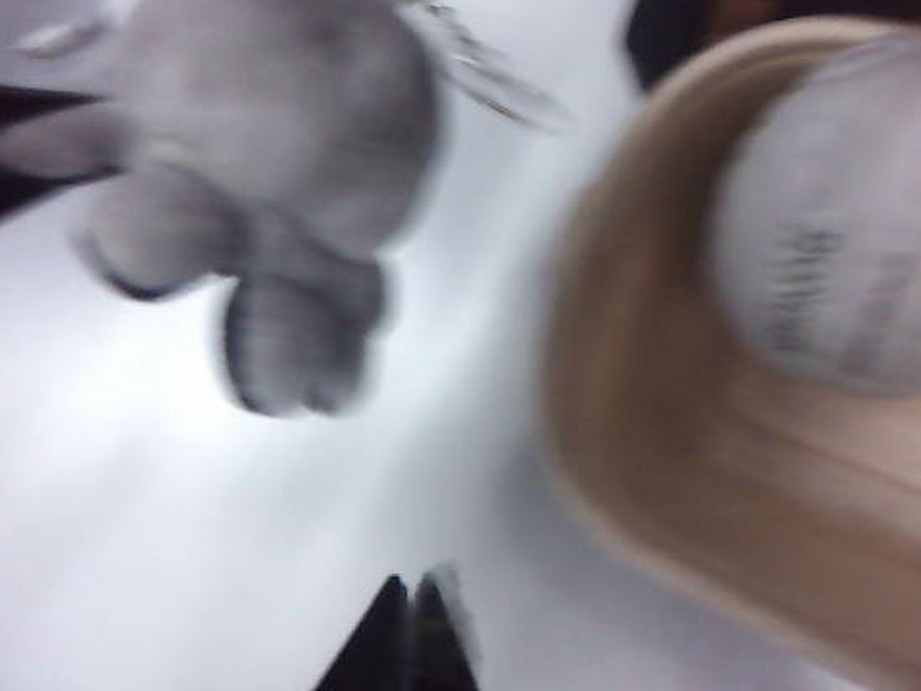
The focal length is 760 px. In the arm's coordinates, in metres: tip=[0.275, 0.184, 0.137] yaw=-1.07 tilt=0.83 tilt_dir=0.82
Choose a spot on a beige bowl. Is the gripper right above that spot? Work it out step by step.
Beige bowl: at (834, 518)
Where the gripper would land: (591, 522)
Offset right in the image ≈ 0.057 m
Offset up in the image ≈ 0.004 m
Image right, in the arm's axes = (cos(yaw), sin(yaw)) = (cos(-1.07), sin(-1.07)) = (0.480, -0.877)
Image up, in the arm's axes = (-sin(yaw), cos(yaw)) = (0.877, 0.480)
Move = offset right × image right + offset up × image up = 0.057 × (0.480, -0.877) + 0.004 × (0.877, 0.480) = (0.031, -0.048) m
Target = tip + move = (0.275, 0.184) + (0.031, -0.048) = (0.306, 0.136) m
Length of the move = √(0.031² + (-0.048)²) = 0.057 m
Lined up (within 0.02 m)? 0.057 ≥ 0.02, so no
